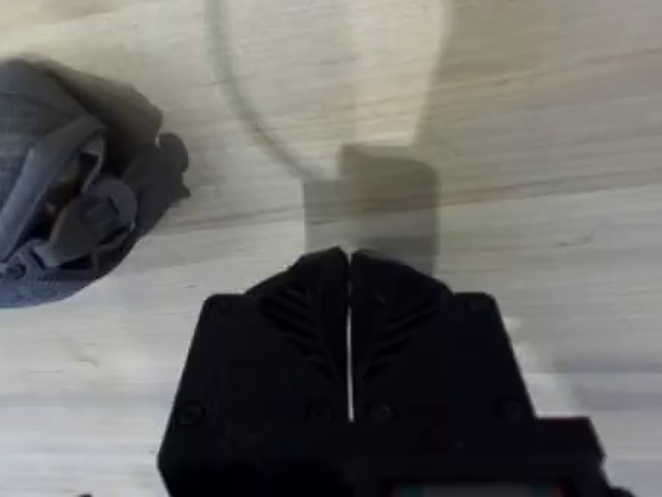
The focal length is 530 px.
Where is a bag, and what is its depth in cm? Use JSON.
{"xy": [22, 193], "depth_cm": 16.5}
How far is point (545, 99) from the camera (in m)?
0.170
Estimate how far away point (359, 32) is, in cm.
17.0
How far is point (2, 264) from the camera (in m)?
0.168
